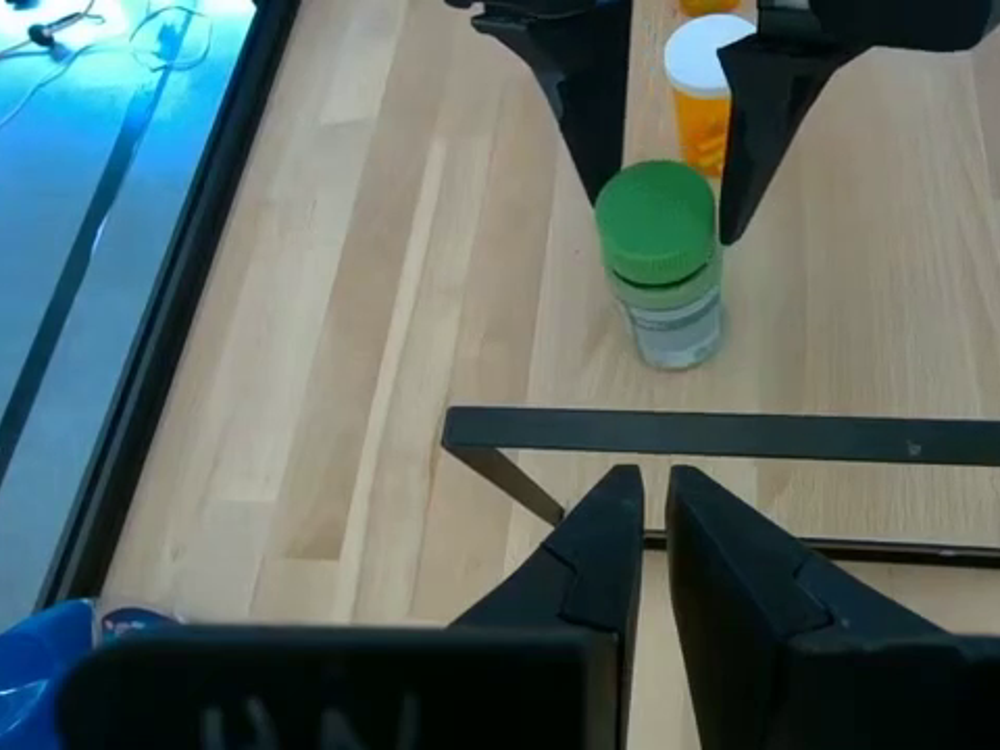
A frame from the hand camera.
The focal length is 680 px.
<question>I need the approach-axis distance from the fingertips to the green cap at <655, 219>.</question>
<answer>About 5.9 in</answer>
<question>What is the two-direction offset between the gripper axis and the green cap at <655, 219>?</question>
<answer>0.4 in to the right and 1.1 in up</answer>
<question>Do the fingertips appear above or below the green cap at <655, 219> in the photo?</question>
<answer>Below</answer>
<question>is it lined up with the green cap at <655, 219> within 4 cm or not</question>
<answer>Yes</answer>
